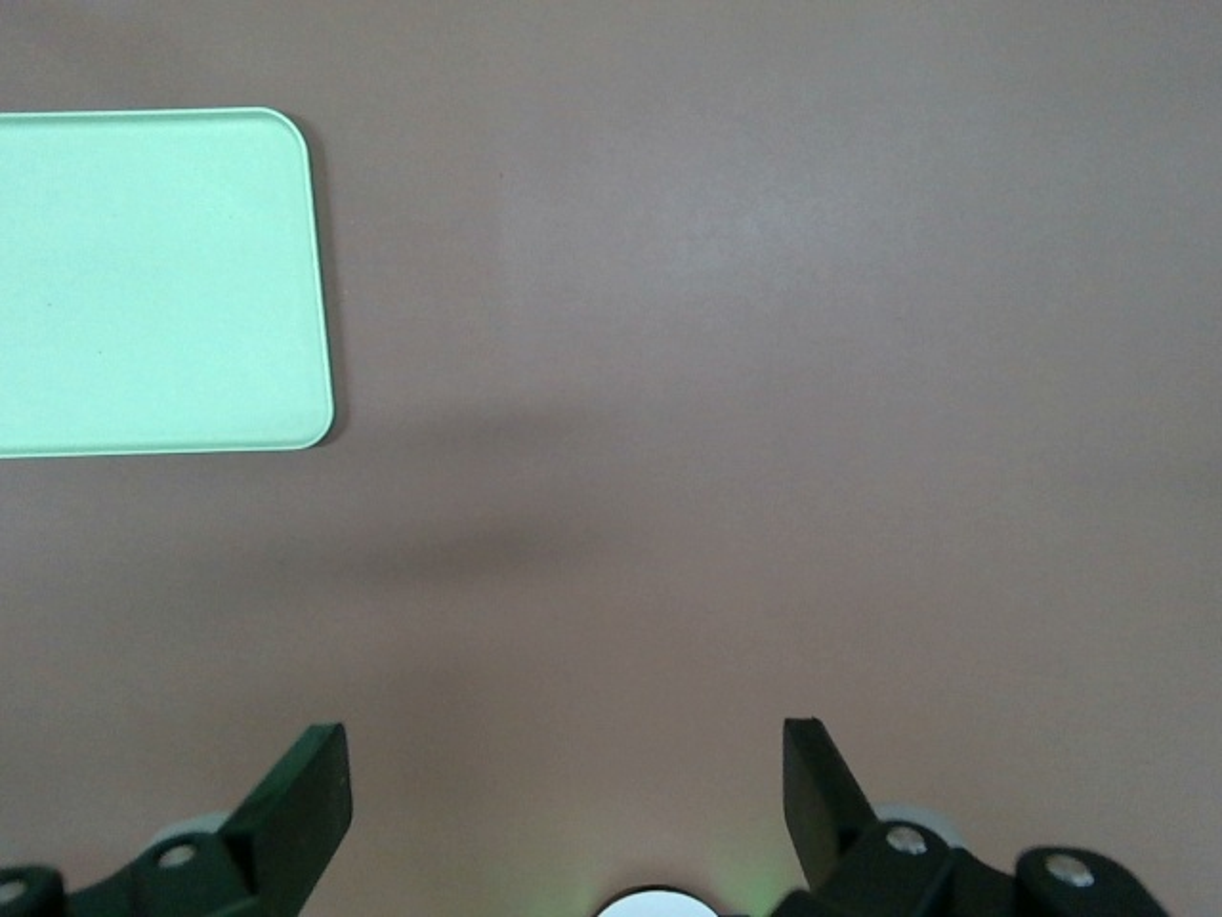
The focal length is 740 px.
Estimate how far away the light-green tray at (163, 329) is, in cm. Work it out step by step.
Actual span ≈ 26.8 cm
Edges: (158, 110), (166, 450)
Span in pixels = √((166 − 158)² + (450 − 110)²) = 340 px
Depth = focal length × actual span / span in pixels = 740 × 26.8 / 340 = 58.3 cm
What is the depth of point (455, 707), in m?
0.67
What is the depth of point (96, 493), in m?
0.63
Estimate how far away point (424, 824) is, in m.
0.70
